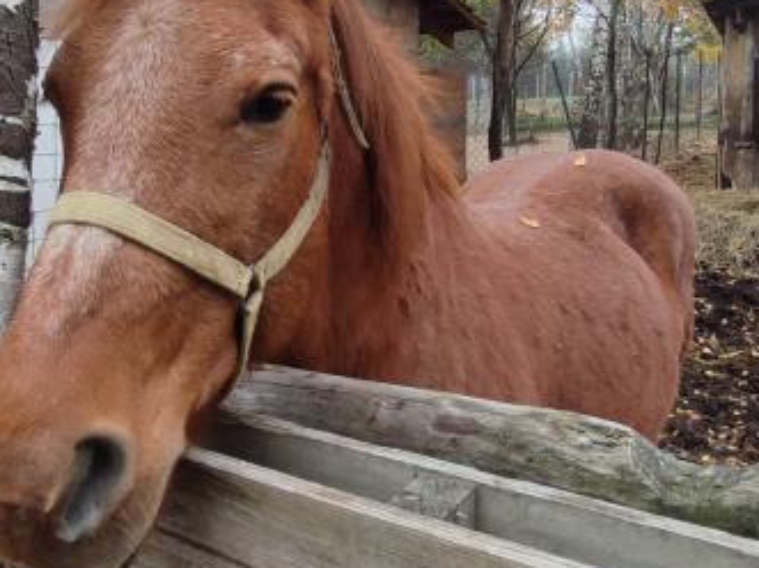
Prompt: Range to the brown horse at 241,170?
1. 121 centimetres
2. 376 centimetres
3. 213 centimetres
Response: 1

